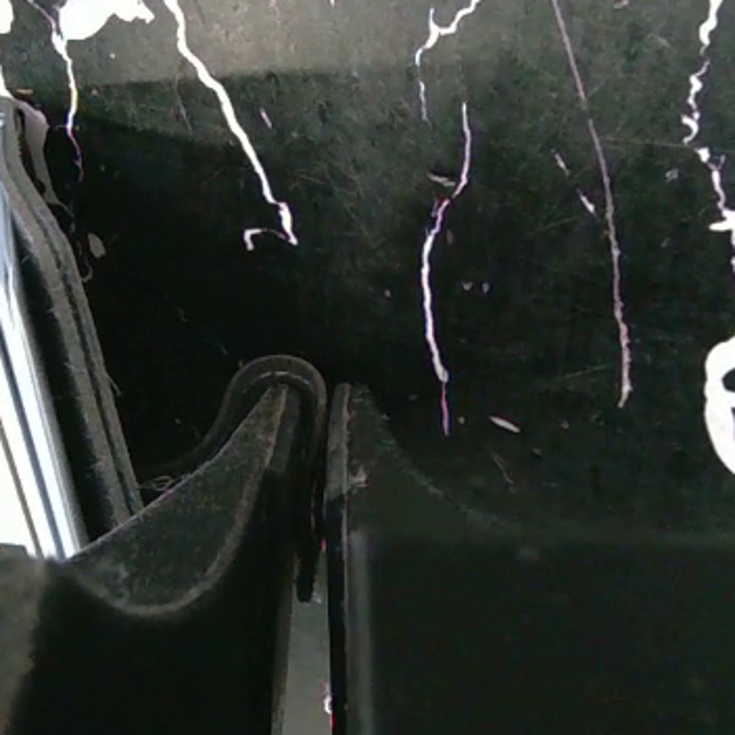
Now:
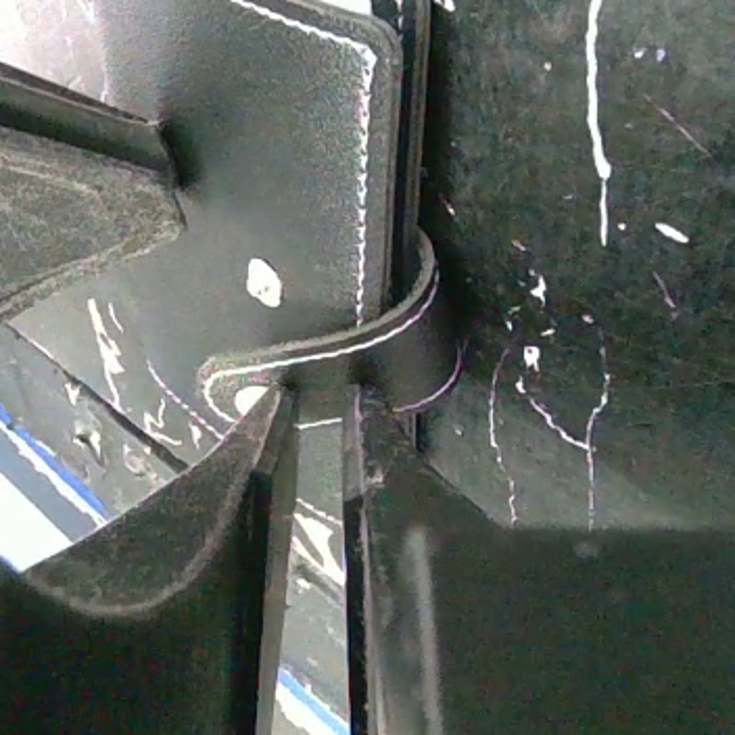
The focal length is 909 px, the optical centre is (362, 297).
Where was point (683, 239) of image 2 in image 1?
[516, 429]
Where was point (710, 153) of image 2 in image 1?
[533, 363]
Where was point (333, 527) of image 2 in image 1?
hidden
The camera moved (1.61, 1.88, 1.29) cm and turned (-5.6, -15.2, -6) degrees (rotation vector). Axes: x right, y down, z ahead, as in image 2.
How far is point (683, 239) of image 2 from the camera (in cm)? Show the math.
Same point in image 1: (516, 429)
Lens distortion: small
Without the rotation = (516, 429) rotated by (5.6, 15.2, 6) degrees = (767, 376)
Parallax in y = 376 − 239 = 137 px
Pixels from centre = 376 − 297 = 79 px
Depth = (focal length × move down − pixels from centre × move ahead) / parallax = (909 × 1.88 − 79 × 1.29) / 137 = (1708.92 − 101.91) / 137 = 1607.01 / 137 = 11.7 cm
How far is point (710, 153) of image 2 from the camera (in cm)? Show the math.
Same point in image 1: (533, 363)
Lens distortion: small
Without the rotation = (533, 363) rotated by (5.6, 15.2, 6) degrees = (797, 308)
Parallax in y = 308 − 153 = 155 px
Pixels from centre = 308 − 297 = 11 px
Depth = (focal length × move down − pixels from centre × move ahead) / parallax = (909 × 1.88 − 11 × 1.29) / 155 = (1708.92 − 14.19) / 155 = 1694.73 / 155 = 10.9 cm
